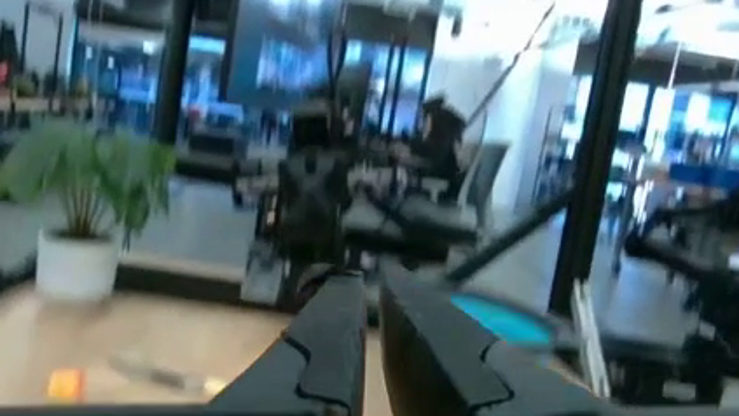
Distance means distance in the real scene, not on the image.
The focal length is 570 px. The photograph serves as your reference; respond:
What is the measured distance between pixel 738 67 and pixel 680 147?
29.82 inches

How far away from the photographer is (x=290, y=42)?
1.38m

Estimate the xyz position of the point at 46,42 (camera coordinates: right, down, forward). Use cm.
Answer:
(-280.3, -142.9, 458.5)

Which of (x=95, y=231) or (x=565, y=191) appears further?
(x=565, y=191)

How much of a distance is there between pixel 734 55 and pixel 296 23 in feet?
15.45

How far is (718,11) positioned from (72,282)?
539.0 centimetres

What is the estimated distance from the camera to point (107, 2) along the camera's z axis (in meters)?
4.70

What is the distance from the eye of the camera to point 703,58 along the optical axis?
191.38 inches

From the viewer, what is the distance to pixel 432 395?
0.245ft

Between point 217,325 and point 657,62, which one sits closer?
point 217,325

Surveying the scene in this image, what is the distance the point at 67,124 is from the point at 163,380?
302mm

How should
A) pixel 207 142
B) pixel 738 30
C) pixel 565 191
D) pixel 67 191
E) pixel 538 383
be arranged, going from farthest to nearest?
pixel 738 30, pixel 207 142, pixel 565 191, pixel 67 191, pixel 538 383

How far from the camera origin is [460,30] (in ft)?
14.96

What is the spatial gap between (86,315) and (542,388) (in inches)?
26.91

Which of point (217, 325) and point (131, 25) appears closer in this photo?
point (217, 325)

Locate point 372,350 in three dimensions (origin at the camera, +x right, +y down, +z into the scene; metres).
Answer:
(0.002, 0.175, 0.709)

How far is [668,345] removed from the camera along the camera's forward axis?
88.7cm

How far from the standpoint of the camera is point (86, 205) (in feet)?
2.00

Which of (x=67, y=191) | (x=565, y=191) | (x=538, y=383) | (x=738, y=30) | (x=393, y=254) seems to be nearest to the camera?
(x=538, y=383)

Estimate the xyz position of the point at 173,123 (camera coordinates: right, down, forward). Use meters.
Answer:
(-0.475, -0.205, 1.323)

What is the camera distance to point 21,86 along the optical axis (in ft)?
14.71

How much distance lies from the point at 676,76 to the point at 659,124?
16.57 inches

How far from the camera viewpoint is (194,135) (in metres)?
1.31
